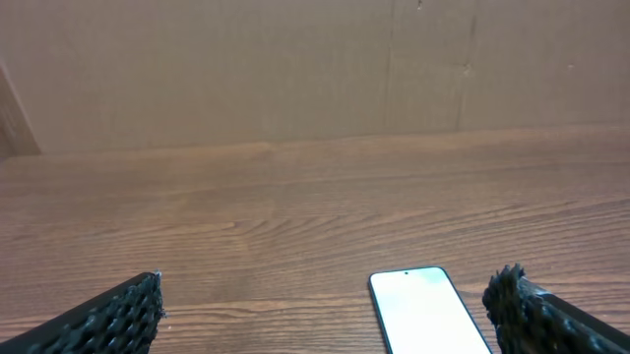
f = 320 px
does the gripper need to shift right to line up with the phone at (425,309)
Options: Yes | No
Yes
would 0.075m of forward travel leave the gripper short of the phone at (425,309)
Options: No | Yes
Yes
